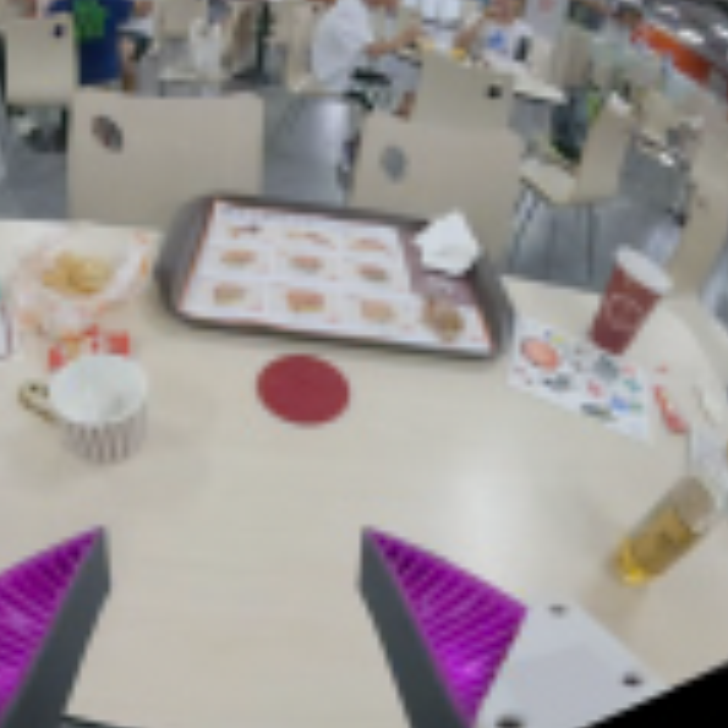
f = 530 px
Give a pixel on the tray, and its distance along the optical axis in mm.
Answer: x=327, y=266, 673 mm
Locate a pale table and estimate the distance from the camera (mm).
Answer: x=229, y=504, 407 mm
What distance is the red round disc from the camera at?
Answer: 518 mm
Which sits closer to the camera, the point at x=357, y=223 or the point at x=590, y=657, in this frame?
Answer: the point at x=590, y=657
How much depth separates the point at x=627, y=290 from the point at x=198, y=180?
Answer: 225 mm
